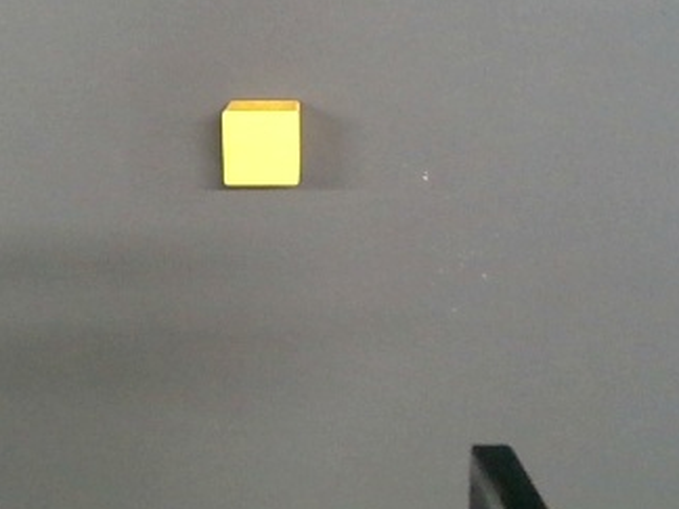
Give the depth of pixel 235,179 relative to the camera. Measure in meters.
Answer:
about 0.530 meters
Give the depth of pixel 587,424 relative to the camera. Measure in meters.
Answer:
about 0.650 meters
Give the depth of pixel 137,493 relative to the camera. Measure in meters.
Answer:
about 0.658 meters
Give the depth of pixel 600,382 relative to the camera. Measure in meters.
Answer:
about 0.640 meters
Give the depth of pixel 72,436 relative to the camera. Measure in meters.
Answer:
about 0.641 meters
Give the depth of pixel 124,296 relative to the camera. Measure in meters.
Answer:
about 0.606 meters
